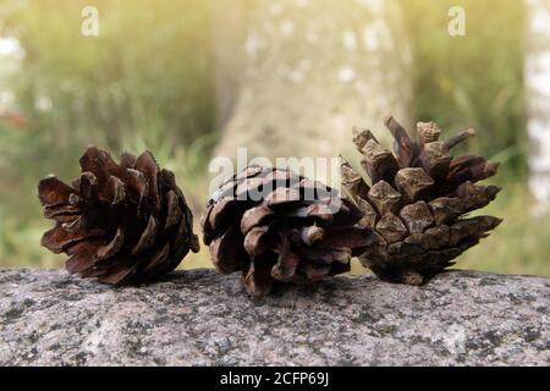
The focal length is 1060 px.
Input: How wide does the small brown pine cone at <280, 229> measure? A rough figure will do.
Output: 0.04 m
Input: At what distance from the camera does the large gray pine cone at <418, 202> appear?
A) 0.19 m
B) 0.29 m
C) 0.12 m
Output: B
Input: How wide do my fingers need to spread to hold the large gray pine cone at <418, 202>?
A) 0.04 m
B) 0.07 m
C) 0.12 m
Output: A
